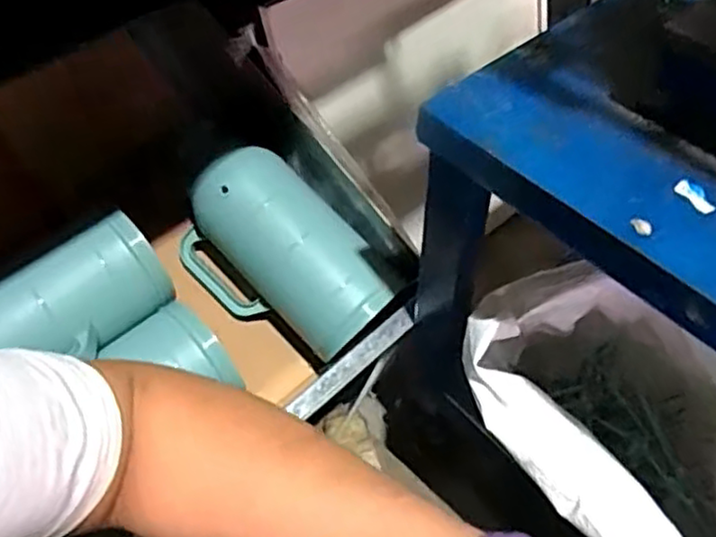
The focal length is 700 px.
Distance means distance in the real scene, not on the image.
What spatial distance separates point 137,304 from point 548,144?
0.531m

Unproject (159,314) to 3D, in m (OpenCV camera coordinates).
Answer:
(-0.242, 0.055, 0.848)

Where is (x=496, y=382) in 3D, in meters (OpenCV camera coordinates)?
(0.143, 0.118, 0.722)

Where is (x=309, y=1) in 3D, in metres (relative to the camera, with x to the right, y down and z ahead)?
(-0.065, -0.357, 0.933)

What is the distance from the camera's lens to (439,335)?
893 millimetres

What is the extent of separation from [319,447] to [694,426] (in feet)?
2.691

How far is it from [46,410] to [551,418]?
0.552 m

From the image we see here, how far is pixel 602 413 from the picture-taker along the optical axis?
0.938 metres

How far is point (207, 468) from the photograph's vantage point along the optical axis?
33.7 centimetres

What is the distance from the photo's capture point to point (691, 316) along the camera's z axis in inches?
19.79

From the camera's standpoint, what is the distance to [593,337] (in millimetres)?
955

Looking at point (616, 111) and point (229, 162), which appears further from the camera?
point (229, 162)

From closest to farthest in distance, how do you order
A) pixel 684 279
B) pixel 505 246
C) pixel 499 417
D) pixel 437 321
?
pixel 684 279, pixel 499 417, pixel 437 321, pixel 505 246

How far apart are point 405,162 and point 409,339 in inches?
13.79

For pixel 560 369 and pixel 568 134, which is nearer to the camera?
pixel 568 134

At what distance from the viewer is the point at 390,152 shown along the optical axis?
111.0 centimetres

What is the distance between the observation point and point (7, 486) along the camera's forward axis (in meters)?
0.273

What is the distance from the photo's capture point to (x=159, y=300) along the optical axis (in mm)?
875

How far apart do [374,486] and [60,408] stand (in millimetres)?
145

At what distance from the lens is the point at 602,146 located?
0.578 metres

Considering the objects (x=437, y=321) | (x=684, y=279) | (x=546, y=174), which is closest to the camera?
(x=684, y=279)

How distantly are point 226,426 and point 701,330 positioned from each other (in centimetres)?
35.0

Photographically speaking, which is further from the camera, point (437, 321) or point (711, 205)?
point (437, 321)
